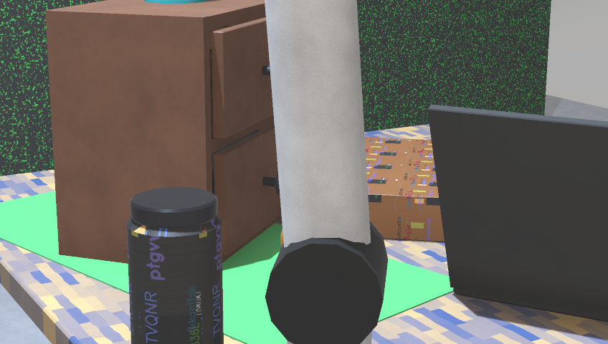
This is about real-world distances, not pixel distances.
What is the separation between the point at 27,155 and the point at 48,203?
252.6 cm

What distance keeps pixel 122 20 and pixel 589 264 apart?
494 millimetres

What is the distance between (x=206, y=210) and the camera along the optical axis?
2.664ft

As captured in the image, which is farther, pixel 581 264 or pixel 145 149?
pixel 145 149

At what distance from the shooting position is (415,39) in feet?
16.860

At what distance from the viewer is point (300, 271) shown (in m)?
0.706

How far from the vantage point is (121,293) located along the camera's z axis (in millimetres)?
1025

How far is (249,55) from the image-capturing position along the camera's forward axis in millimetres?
1097

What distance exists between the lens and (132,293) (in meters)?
0.830

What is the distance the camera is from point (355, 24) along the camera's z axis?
2.296 feet

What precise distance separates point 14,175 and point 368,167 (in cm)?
50.0

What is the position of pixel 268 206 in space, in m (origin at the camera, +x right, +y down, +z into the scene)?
(-0.039, 0.039, 1.186)

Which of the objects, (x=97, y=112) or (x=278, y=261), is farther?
(x=97, y=112)

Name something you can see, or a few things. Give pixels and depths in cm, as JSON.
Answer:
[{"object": "jar", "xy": [175, 267], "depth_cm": 80.6}]

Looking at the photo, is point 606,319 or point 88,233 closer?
point 606,319

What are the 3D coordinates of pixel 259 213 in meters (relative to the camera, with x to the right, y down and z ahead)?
(-0.048, 0.045, 1.163)

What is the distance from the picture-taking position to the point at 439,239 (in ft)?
3.864

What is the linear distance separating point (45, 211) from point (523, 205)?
2.026 ft
